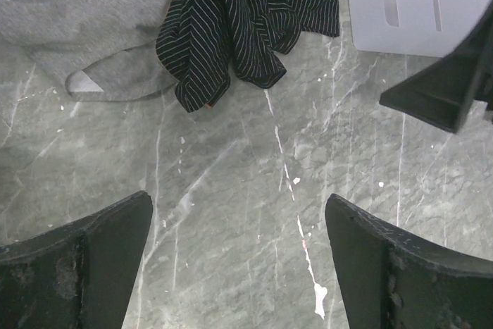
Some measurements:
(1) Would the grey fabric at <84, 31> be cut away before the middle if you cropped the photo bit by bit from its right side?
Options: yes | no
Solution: no
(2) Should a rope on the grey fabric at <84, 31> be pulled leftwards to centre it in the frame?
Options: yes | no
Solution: no
